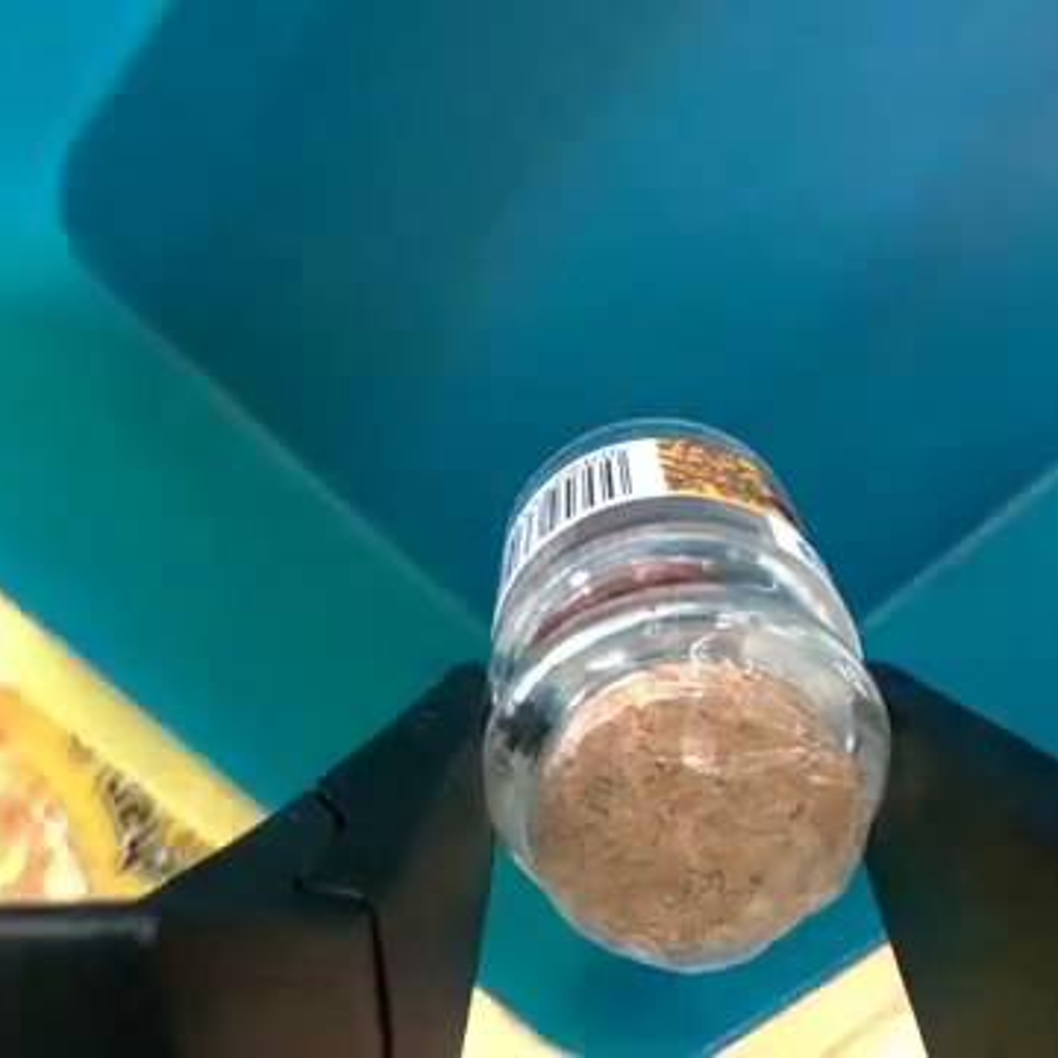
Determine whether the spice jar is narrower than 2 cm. No
